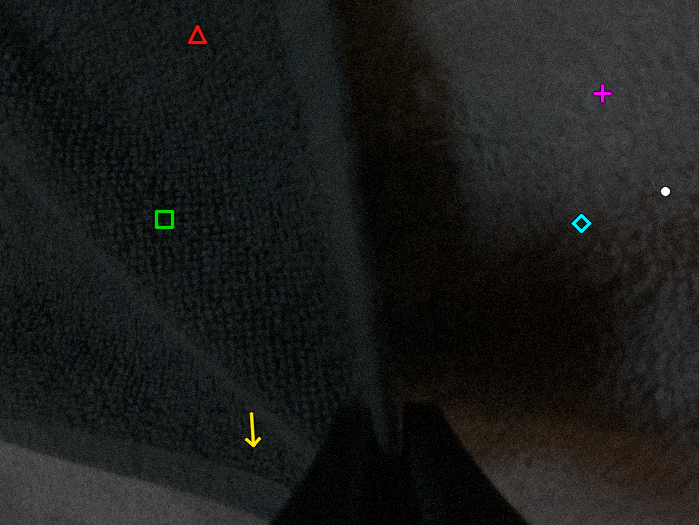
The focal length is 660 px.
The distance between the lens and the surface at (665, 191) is 0.10m.
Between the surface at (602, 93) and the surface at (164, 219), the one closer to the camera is the surface at (602, 93).
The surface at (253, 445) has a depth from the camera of 0.15m.
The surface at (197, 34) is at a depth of 0.13m.
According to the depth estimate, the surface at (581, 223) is 0.11m from the camera.
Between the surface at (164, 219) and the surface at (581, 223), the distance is 0.09m.
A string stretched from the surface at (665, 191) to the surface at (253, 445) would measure 0.10m.
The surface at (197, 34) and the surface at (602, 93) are 0.07m apart.
